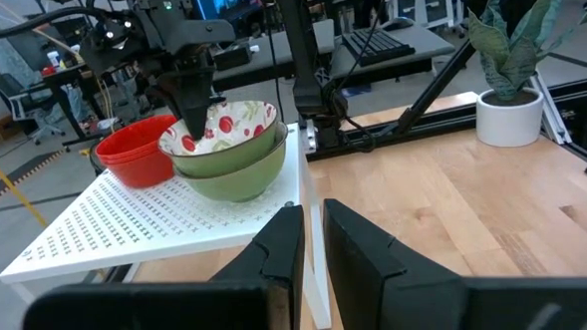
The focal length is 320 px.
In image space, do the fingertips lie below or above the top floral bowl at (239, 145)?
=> Below.
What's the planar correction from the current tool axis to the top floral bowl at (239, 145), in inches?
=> Left 1.7 inches / down 1.2 inches.
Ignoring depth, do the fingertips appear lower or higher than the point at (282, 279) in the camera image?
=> Higher.
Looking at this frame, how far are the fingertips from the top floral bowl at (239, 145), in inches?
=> 6.7 inches.
